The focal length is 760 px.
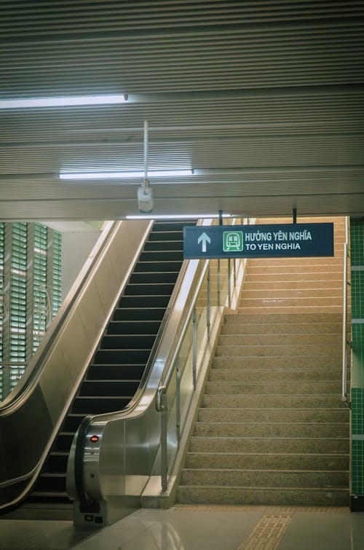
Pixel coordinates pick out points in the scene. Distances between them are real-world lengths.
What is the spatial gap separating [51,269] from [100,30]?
1069cm

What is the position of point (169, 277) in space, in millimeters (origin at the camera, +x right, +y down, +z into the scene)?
(-209, 38, 13148)

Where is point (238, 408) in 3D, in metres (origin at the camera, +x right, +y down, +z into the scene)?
(0.75, 1.78, 10.12)

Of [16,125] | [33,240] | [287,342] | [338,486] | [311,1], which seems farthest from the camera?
[33,240]

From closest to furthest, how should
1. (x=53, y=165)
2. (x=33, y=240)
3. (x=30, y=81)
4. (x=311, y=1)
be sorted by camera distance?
(x=311, y=1), (x=30, y=81), (x=53, y=165), (x=33, y=240)

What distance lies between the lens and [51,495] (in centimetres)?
873

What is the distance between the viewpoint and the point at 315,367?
35.6 ft

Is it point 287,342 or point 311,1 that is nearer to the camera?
point 311,1

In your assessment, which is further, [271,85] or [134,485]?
[134,485]

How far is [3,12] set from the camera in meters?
4.14

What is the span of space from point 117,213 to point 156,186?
1.62m

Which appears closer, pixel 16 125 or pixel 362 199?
pixel 16 125

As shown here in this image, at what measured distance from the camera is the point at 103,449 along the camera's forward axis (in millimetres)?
7332

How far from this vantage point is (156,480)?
867cm

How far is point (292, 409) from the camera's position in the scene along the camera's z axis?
997 cm

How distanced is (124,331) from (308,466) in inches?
162

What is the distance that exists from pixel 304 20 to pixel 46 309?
10.6 metres

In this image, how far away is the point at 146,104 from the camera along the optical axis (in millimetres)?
5562

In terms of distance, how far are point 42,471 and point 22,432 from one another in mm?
587

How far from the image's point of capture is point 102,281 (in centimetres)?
1214

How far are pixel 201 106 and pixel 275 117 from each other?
0.66 metres

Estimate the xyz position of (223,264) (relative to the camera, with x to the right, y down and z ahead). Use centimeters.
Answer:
(68, -18, 1253)

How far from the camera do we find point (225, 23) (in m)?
4.28
